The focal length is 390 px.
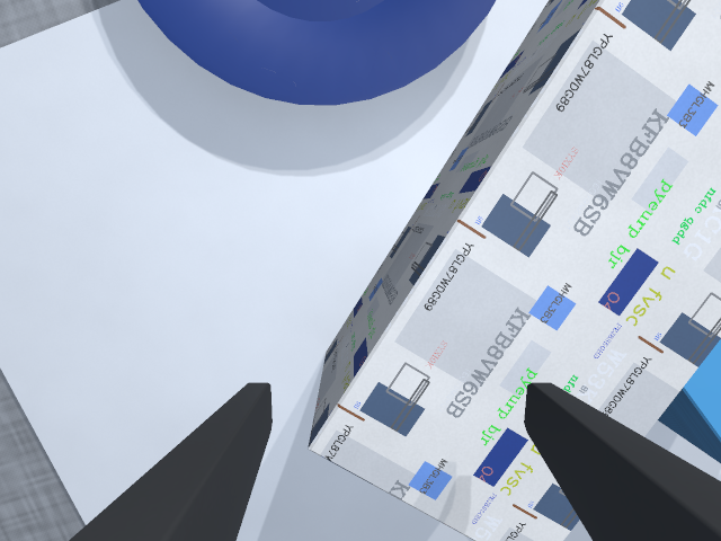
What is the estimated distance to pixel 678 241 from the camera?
10.4 cm

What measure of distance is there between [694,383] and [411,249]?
4.26 inches

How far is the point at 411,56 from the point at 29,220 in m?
0.19

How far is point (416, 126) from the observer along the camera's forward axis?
174 millimetres

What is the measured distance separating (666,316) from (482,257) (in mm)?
54

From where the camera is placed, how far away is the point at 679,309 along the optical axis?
10.6cm

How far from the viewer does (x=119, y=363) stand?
189 millimetres

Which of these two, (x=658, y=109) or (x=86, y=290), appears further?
(x=86, y=290)

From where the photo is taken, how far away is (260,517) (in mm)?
203

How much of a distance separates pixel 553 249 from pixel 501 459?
0.204 feet

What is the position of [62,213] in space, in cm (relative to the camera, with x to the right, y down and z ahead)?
(-13.7, -2.6, 17.7)

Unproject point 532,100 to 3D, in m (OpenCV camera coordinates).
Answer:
(0.045, -0.044, 0.100)

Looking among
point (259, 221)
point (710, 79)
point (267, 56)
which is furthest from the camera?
point (259, 221)

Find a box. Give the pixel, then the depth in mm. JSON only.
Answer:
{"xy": [542, 269], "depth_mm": 104}

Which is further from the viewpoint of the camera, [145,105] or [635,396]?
[145,105]

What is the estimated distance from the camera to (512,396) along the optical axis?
0.359 feet

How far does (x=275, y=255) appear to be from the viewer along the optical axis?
0.18 metres

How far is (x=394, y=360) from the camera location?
0.351ft
